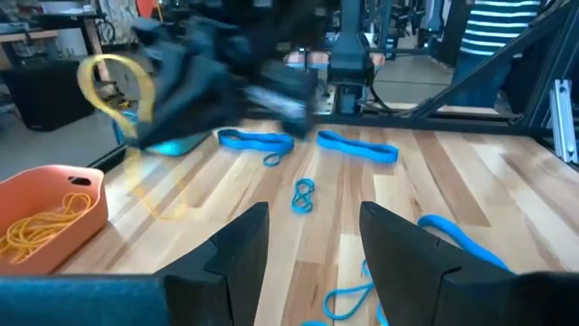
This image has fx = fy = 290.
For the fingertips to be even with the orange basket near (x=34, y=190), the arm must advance 214 mm.
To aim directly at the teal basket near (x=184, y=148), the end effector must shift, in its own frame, down.
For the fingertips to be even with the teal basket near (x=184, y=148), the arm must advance 381 mm.
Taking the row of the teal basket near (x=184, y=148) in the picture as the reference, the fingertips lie below it.
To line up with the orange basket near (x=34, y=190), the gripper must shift left.
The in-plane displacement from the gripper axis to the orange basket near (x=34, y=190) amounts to 314 mm left and 90 mm down.
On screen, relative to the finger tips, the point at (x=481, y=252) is lower.
